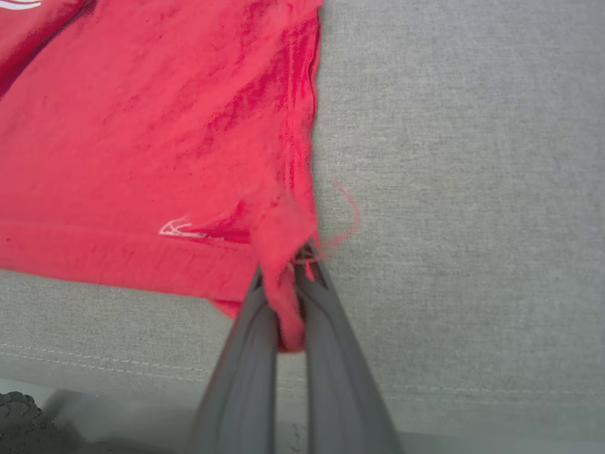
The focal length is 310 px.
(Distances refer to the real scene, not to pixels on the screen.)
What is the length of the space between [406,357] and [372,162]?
0.10 meters

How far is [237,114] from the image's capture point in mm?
191

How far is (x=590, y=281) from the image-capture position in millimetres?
158

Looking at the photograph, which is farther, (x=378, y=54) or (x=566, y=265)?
(x=378, y=54)

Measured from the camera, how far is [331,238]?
0.17 meters

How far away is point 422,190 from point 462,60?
0.09m

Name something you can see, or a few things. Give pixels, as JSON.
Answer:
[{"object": "loose thread", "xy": [355, 209]}]

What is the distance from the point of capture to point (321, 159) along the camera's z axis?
18.2 cm

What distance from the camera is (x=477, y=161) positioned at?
6.92 inches

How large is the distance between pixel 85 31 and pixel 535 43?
32.9 centimetres

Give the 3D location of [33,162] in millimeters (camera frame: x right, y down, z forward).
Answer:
(-183, -44, 197)

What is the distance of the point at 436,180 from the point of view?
0.574 ft

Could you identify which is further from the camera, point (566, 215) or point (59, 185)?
point (59, 185)

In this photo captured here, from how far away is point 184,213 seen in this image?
179 millimetres

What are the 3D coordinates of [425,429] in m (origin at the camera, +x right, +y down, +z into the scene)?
(0.060, 0.100, 0.153)

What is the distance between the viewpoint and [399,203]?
0.569 ft
